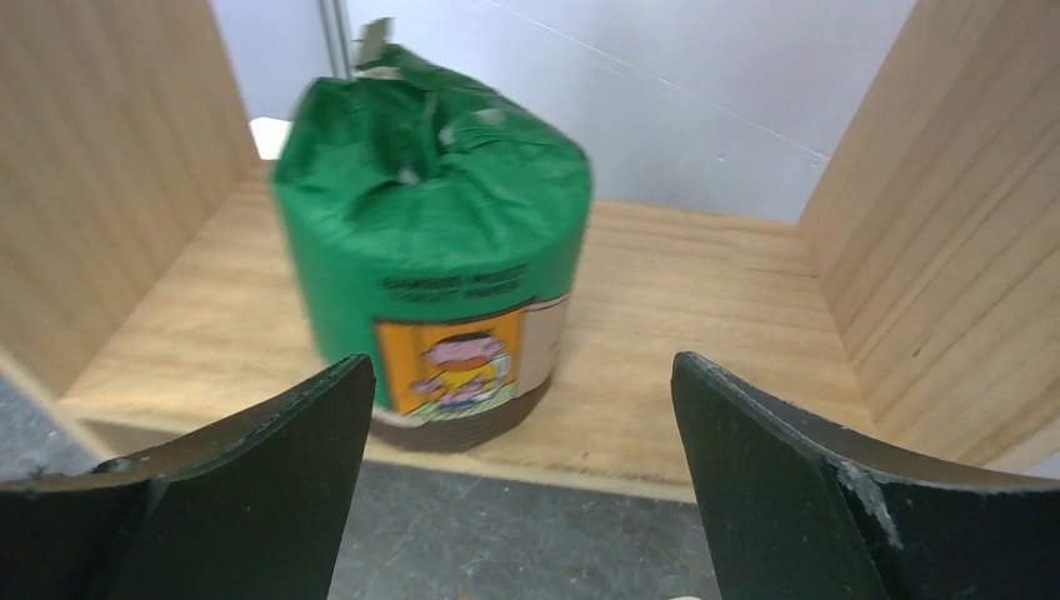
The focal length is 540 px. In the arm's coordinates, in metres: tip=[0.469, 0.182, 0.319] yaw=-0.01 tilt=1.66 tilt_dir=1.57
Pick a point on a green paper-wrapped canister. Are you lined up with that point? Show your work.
Green paper-wrapped canister: at (431, 184)
Spot straight below the gripper: (503, 507)
Gap right in the picture ~ -0.030 m
Gap up in the picture ~ 0.049 m
Picture right, in the arm's axes = (cos(yaw), sin(yaw)) = (cos(-0.01), sin(-0.01)) = (1.000, -0.010)
Picture up, in the arm's axes = (-sin(yaw), cos(yaw)) = (0.010, 1.000)
Move = gap right * picture right + gap up * picture up = -0.030 * (1.000, -0.010) + 0.049 * (0.010, 1.000) = (-0.030, 0.049) m
New position = tip + move = (0.469, 0.182) + (-0.030, 0.049) = (0.439, 0.231) m
Distance to move = sqrt((-0.030)**2 + 0.049**2) = 0.057 m
Lined up (within 0.02 m)? 0.057 >= 0.02, so no
